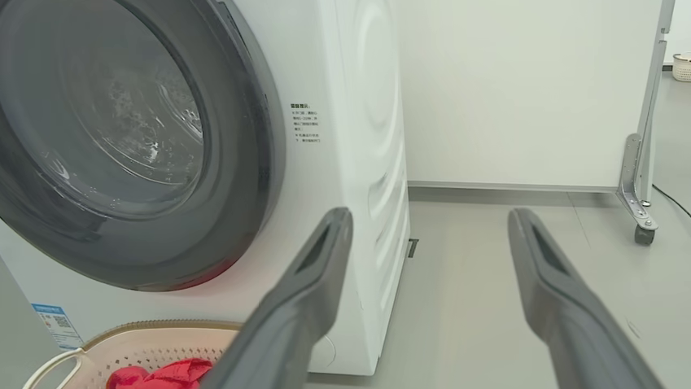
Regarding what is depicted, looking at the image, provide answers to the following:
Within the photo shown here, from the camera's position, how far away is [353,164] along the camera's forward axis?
1.656 ft

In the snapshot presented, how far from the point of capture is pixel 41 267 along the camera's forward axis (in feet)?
2.277

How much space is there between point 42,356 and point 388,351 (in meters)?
0.646

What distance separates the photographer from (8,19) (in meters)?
0.483

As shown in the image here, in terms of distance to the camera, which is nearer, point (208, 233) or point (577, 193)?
point (208, 233)

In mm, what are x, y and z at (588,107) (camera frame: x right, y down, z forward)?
(598, -216, 914)

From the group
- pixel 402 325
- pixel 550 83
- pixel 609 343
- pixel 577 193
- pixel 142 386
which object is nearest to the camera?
pixel 609 343

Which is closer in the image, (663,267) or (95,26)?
(95,26)

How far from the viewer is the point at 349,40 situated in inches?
18.69

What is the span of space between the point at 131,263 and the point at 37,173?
0.537 ft

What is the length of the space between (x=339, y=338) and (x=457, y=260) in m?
0.403

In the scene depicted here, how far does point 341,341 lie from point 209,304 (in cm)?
20.1

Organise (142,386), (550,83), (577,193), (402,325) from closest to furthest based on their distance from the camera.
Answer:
(142,386) < (402,325) < (550,83) < (577,193)

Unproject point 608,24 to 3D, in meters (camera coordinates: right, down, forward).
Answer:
(0.590, -0.386, 0.815)

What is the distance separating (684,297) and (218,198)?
2.777ft

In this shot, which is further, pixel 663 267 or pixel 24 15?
pixel 663 267

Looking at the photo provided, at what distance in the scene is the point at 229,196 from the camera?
0.475 m

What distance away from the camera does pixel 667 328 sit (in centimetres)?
63.5

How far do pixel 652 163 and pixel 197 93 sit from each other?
108.1cm

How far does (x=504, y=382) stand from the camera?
610mm

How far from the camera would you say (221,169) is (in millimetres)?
472

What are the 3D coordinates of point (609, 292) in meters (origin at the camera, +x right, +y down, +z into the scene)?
(0.525, 0.199, 0.739)

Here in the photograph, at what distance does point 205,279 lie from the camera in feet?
1.782
